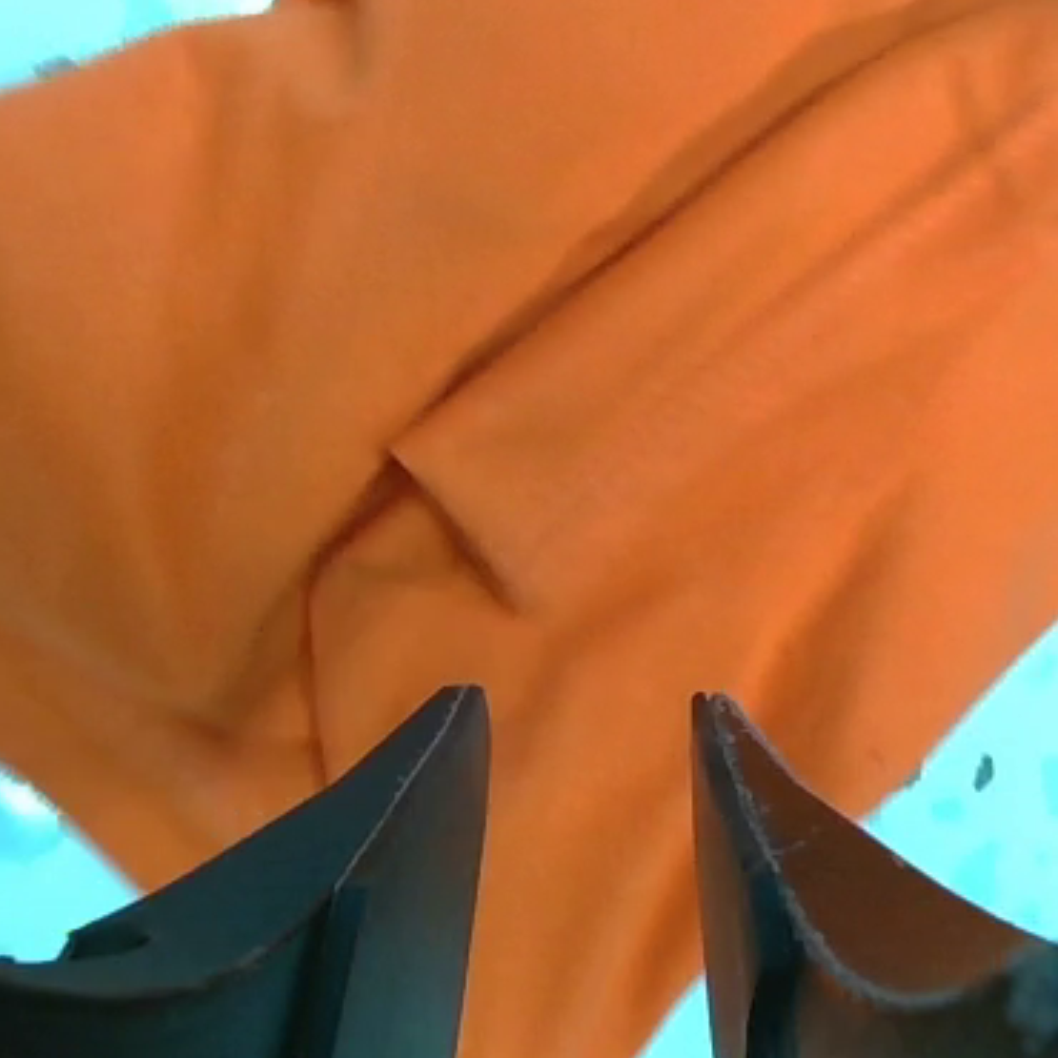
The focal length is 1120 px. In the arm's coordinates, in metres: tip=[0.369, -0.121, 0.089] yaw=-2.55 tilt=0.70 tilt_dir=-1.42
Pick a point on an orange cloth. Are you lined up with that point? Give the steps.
Orange cloth: pixel (701, 261)
Where the gripper would land, going straight down: (495, 606)
Error right in the image ≈ 0.037 m
Error up in the image ≈ 0.059 m
Image right, in the arm's axes = (cos(yaw), sin(yaw)) = (cos(-2.55), sin(-2.55)) = (-0.830, -0.558)
Image up, in the arm's axes = (-sin(yaw), cos(yaw)) = (0.558, -0.830)
Move = error right · image right + error up · image up = 0.037 · (-0.830, -0.558) + 0.059 · (0.558, -0.830) = (0.002, -0.070) m
New position = tip + move = (0.369, -0.121) + (0.002, -0.070) = (0.371, -0.191) m
Length of the move = √(0.002² + (-0.070)²) = 0.070 m
Lined up (within 0.02 m)? 0.070 ≥ 0.02, so no
